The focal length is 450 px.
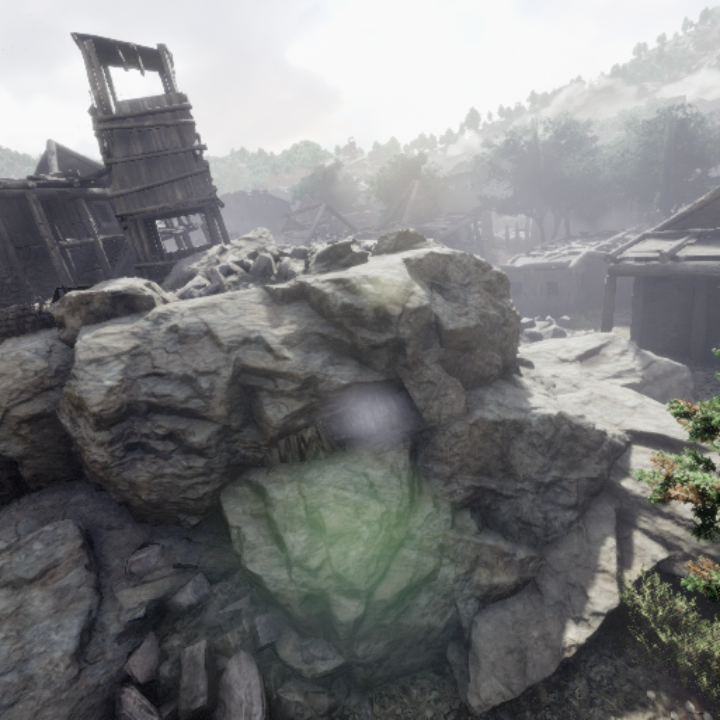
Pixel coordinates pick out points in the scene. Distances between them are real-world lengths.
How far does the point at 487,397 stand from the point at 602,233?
89.3ft

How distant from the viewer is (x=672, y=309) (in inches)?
712

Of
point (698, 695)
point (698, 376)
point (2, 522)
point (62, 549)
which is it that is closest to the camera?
point (698, 695)

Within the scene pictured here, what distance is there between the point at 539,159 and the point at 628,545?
36.2 metres

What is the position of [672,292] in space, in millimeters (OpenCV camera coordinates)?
(12993, -2817, 17945)

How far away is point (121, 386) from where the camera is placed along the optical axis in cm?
927

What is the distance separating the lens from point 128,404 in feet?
30.5

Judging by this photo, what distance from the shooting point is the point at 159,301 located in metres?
11.2

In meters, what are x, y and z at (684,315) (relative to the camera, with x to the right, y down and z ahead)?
(13.31, -1.87, 17.77)

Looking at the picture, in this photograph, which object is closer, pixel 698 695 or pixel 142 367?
pixel 698 695

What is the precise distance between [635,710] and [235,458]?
801 centimetres

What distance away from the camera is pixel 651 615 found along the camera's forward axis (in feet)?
24.8

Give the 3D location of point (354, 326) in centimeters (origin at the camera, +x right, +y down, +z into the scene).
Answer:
(-10, -75, 973)

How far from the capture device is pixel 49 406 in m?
10.4

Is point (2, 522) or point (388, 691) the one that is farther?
point (2, 522)

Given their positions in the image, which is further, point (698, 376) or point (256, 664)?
point (698, 376)

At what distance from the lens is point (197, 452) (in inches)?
362

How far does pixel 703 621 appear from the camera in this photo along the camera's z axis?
24.5 feet

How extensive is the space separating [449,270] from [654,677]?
28.4 feet

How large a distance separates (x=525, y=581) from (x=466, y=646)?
62.3 inches

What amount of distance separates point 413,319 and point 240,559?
5.73m

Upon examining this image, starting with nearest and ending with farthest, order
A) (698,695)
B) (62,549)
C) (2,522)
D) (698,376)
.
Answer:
(698,695) < (62,549) < (2,522) < (698,376)

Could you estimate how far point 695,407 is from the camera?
202 inches
